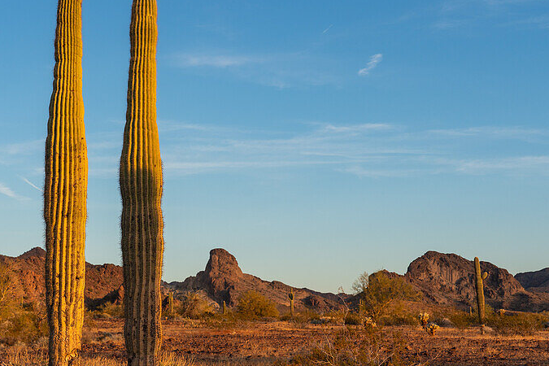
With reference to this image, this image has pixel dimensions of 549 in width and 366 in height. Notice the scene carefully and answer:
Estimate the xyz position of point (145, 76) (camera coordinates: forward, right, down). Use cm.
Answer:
(986, -206, -169)

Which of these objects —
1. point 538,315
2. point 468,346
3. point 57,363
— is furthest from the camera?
point 538,315

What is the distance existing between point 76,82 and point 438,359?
12.9 metres

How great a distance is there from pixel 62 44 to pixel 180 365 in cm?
608

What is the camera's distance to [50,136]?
9.75 meters

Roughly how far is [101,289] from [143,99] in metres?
59.7

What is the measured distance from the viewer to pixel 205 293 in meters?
75.4

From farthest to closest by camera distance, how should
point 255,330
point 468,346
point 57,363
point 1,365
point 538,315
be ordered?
point 538,315 > point 255,330 > point 468,346 > point 57,363 > point 1,365

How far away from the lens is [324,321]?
40495mm

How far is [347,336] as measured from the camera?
8446mm

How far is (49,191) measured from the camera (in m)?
9.55

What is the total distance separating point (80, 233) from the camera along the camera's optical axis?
9.61 m

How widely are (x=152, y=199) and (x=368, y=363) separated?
12.7 ft

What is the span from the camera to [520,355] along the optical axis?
1935cm

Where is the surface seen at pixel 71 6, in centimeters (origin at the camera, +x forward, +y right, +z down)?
(1075, -355, -307)

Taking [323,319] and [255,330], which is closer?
[255,330]

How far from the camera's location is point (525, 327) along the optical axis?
30.4m

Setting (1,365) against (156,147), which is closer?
(1,365)

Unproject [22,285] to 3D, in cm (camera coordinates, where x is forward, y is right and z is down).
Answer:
(4825, -2047, 826)

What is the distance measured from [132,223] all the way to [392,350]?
4.10 m

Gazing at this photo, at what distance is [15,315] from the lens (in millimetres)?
22439

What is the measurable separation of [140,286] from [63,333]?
1665 mm

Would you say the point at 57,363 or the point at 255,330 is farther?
the point at 255,330
